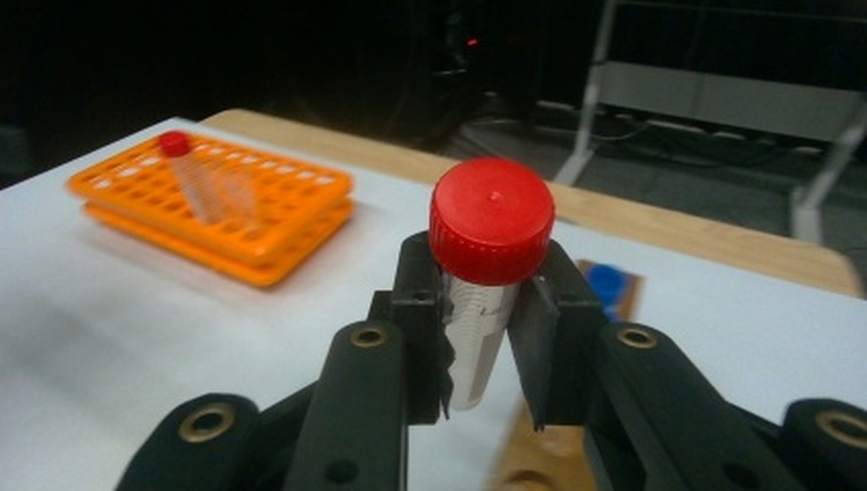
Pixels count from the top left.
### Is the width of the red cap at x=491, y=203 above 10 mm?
yes

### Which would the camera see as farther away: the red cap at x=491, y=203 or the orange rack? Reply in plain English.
When the red cap at x=491, y=203 and the orange rack are compared by camera distance, the farther is the orange rack.

